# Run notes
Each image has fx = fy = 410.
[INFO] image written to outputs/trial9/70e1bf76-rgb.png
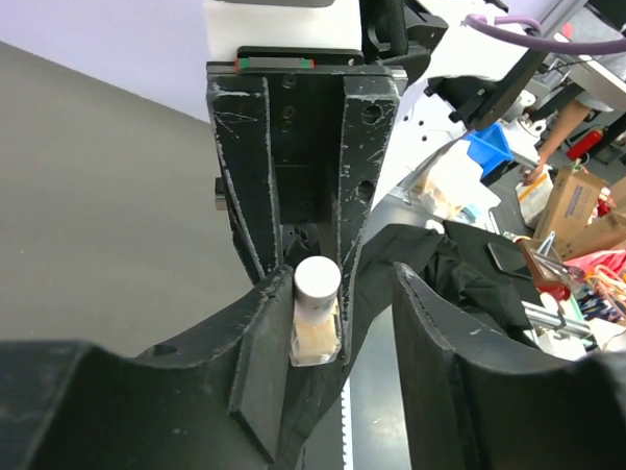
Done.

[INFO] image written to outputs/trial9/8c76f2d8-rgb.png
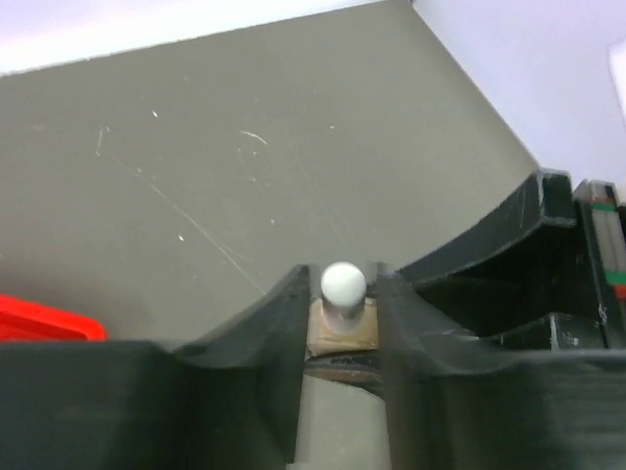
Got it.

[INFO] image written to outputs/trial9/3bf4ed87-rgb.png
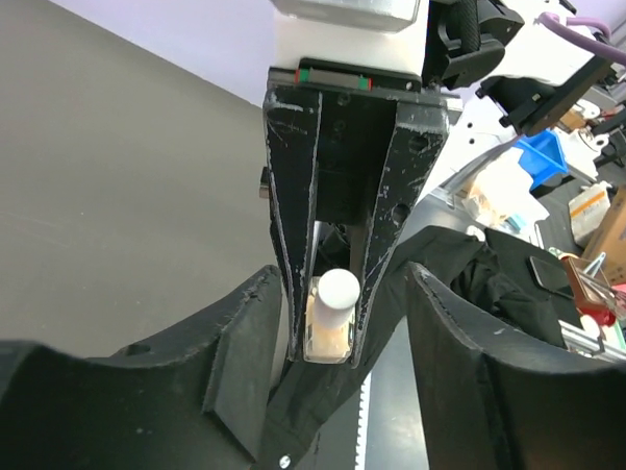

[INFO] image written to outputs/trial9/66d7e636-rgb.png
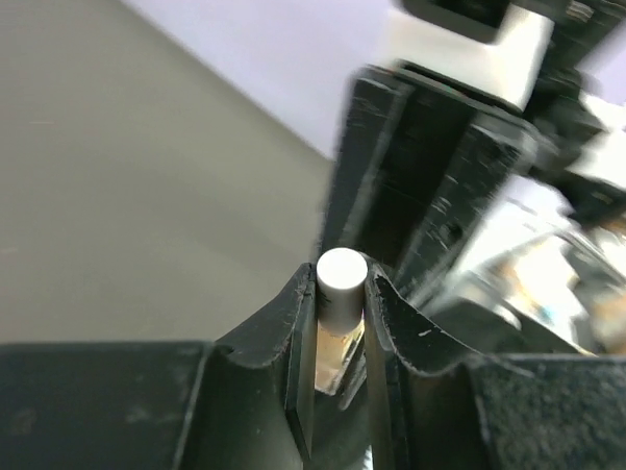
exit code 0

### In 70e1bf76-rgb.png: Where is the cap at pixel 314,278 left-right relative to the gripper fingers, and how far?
Left 9 millimetres.

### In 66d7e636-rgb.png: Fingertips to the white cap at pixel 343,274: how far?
23 millimetres.

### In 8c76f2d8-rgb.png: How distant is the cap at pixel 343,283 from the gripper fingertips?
13 millimetres.

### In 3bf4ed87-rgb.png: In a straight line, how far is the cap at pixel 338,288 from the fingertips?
7 millimetres.

